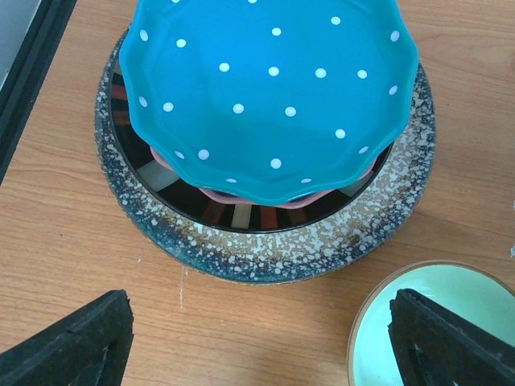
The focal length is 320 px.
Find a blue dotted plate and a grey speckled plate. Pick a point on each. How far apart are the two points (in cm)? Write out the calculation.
Blue dotted plate: pixel (269, 100), depth: about 21.7 cm
Grey speckled plate: pixel (315, 249), depth: about 23.7 cm
Gap in the image plane: about 11.2 cm
Depth gap = 23.7 - 21.7 = 2.0 cm
Straight-line distance = sqrt(gap in the image plane^2 + depth gap^2) = sqrt(11.2^2 + 2.0^2) = 11.4 cm
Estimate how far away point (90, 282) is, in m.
0.240
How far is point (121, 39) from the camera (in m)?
0.254
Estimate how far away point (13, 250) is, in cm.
24.4
